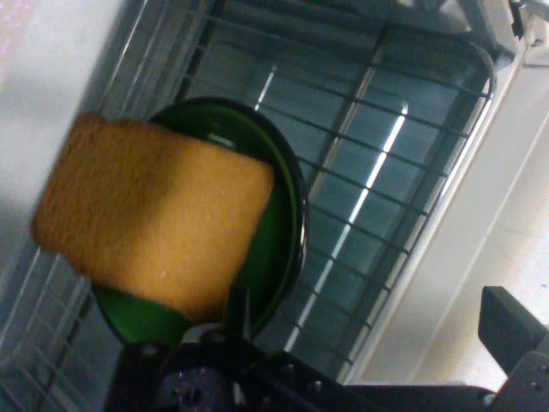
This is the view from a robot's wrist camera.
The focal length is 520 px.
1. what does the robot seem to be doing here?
handling a dish on the rack
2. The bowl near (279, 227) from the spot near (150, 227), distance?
~76 millimetres
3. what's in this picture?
a gripper is at the edge of a dark green dish with a slice of what looks like bread on it, over a metal wire rack.
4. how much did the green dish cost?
can't tell from the photo
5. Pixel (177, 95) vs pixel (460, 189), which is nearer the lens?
Pixel (460, 189)
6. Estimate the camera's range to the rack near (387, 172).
~338 millimetres
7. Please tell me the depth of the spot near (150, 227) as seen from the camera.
~307 millimetres
